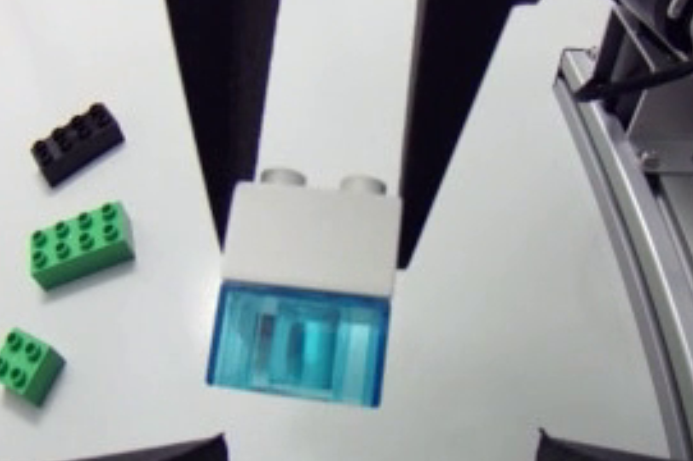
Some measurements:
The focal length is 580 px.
Prompt: Measure the translucent blue plastic duplo brick @ (297, 341) for me, longest side.
Response: 3.1cm.

Prompt: width of the translucent blue plastic duplo brick @ (297, 341)?
Response: 1.9cm.

Prompt: How far is the translucent blue plastic duplo brick @ (297, 341) from where the picture was taken?
Response: 10.1cm.

